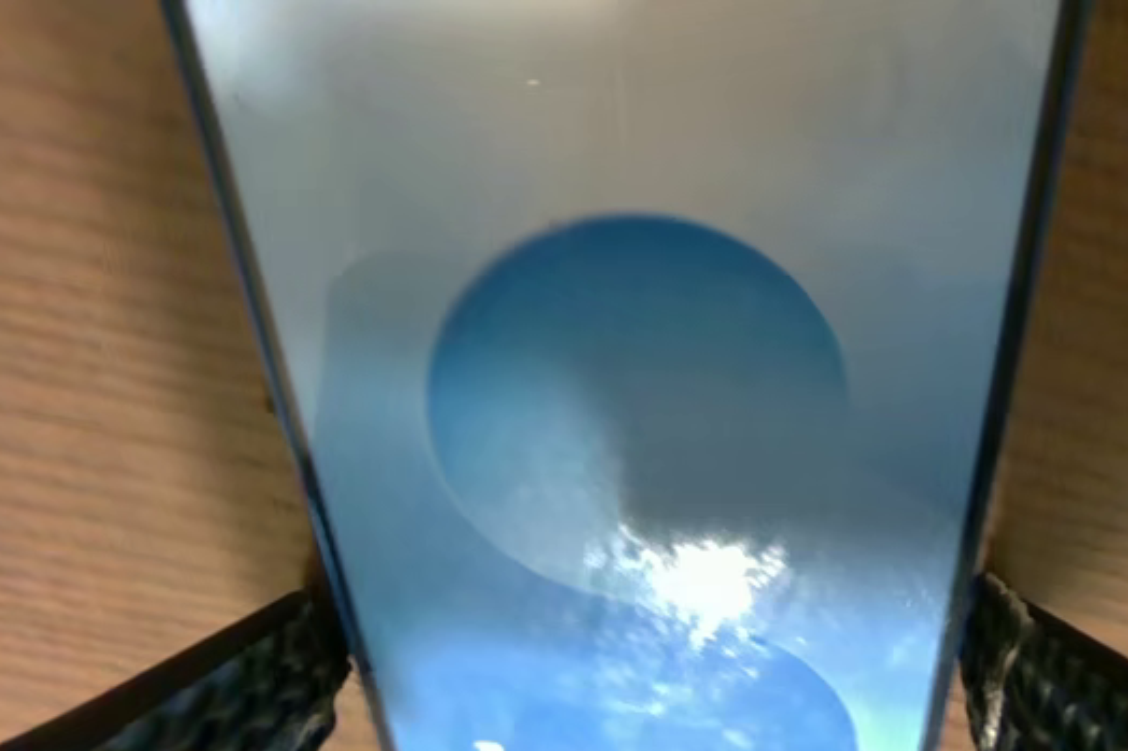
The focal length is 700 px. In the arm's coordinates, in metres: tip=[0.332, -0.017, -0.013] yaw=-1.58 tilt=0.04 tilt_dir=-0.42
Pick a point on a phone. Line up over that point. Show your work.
Phone: pixel (636, 227)
Going straight down, the gripper lands at: (650, 635)
Offset right in the image ≈ -0.002 m
Offset up in the image ≈ 0.056 m
Image right, in the arm's axes = (cos(yaw), sin(yaw)) = (cos(-1.58), sin(-1.58)) = (-0.009, -1.000)
Image up, in the arm's axes = (-sin(yaw), cos(yaw)) = (1.000, -0.009)
Move = offset right × image right + offset up × image up = -0.002 × (-0.009, -1.000) + 0.056 × (1.000, -0.009) = (0.056, 0.001) m
Target = tip + move = (0.332, -0.017) + (0.056, 0.001) = (0.388, -0.016) m
Length of the move = √(0.056² + 0.001²) = 0.056 m
Lined up before the move (within 0.02 m)? 0.056 ≥ 0.02, so no
